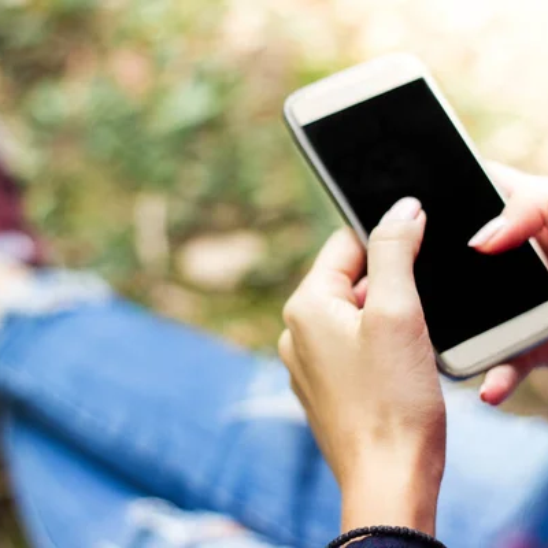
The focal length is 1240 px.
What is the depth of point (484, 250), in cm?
51.4
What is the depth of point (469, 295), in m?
0.523
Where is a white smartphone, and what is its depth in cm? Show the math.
Position in the image: (455, 192)
Edges: (337, 74), (526, 348)
Size in pixels = √((526 − 337)² + (348 − 74)²) = 333 px
Physical size ≈ 14.0 cm
Depth = focal length × physical size / size in pixels = 1240 × 14.0 / 333 = 52.1 cm
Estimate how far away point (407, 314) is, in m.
0.457
